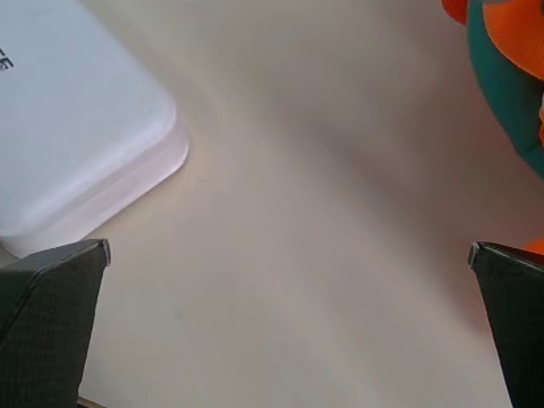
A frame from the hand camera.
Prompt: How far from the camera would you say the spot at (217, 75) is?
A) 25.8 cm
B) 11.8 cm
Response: A

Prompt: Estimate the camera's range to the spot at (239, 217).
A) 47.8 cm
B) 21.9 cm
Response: B

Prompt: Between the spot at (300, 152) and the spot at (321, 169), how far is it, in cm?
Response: 1.3 cm

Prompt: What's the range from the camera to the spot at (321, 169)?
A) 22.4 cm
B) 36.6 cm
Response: A

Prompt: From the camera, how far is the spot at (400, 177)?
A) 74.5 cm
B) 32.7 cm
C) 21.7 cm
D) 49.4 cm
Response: C

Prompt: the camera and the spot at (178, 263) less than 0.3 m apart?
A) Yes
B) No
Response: A

